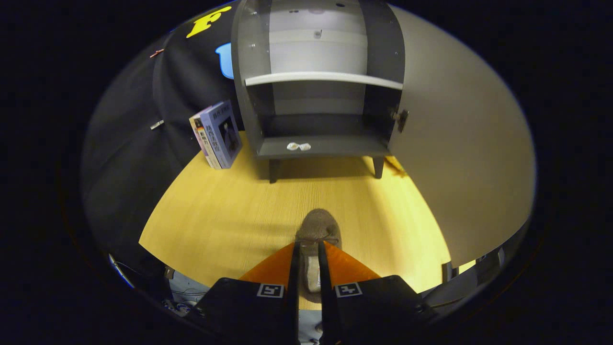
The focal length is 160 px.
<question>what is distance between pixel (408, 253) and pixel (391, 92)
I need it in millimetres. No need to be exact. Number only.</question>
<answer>448</answer>
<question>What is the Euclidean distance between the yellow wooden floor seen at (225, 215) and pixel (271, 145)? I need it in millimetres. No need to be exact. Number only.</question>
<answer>248</answer>
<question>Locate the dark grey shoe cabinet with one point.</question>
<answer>(318, 146)</answer>
